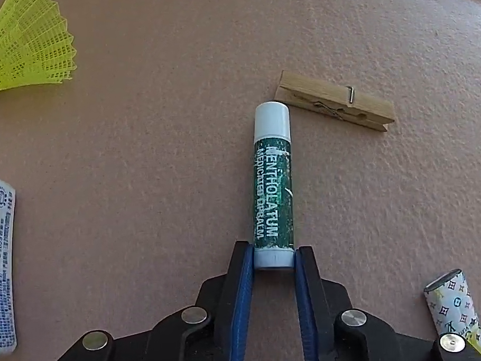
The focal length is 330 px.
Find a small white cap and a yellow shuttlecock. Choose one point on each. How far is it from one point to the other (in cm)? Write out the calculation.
Small white cap: pixel (270, 116), depth ≈ 14.0 cm
Yellow shuttlecock: pixel (26, 45), depth ≈ 12.4 cm
Offset across the image ≈ 13.4 cm
Depth offset = 14.0 − 12.4 = 1.6 cm
Distance = √(offset across the image² + depth offset²) = √(13.4² + 1.6²) = 13.5 cm
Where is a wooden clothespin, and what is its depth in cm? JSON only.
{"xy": [346, 104], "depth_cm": 15.0}
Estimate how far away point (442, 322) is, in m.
0.119
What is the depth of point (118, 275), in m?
0.116
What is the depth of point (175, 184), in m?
0.135
